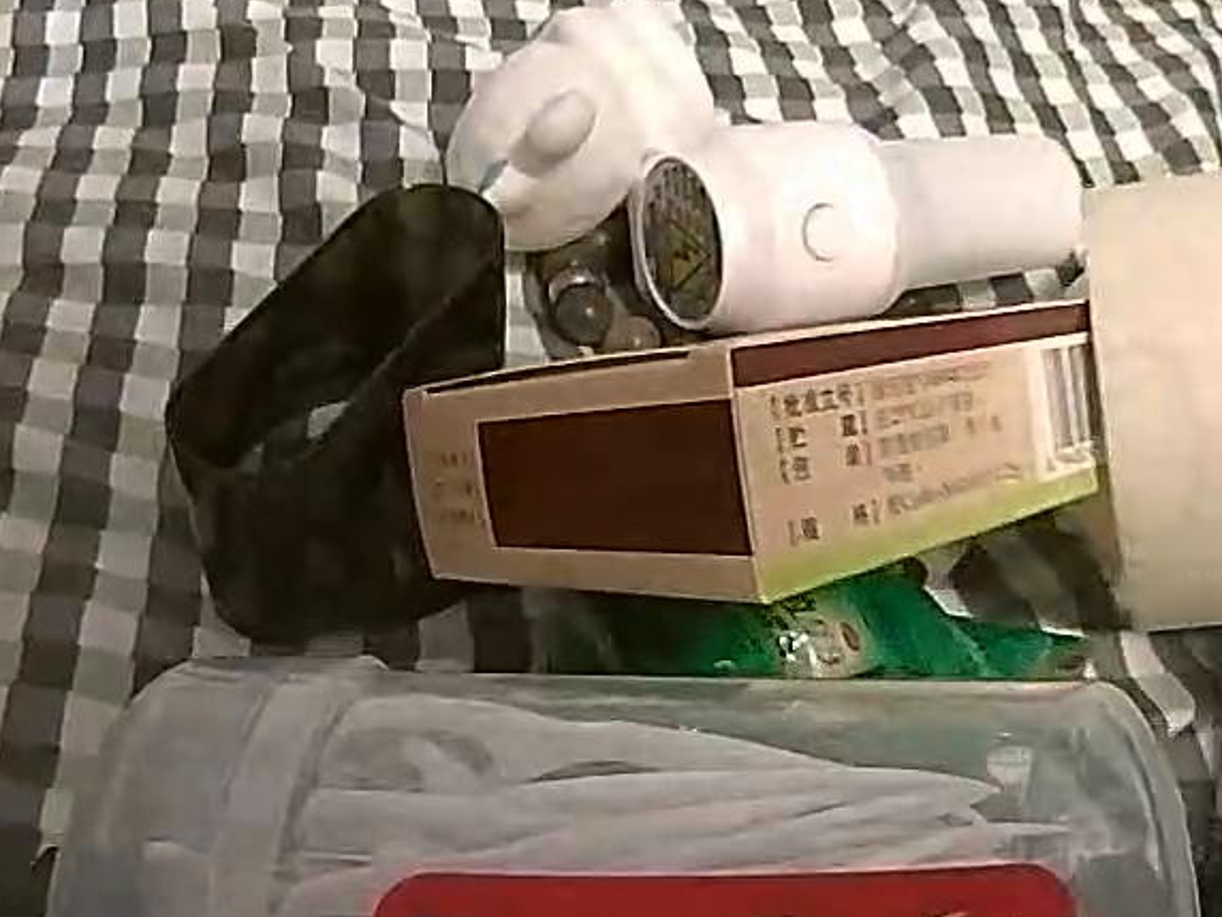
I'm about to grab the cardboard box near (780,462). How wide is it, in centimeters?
~3.0 cm.
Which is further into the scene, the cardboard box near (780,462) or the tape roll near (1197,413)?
The tape roll.
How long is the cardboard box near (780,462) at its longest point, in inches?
~4.1 in.
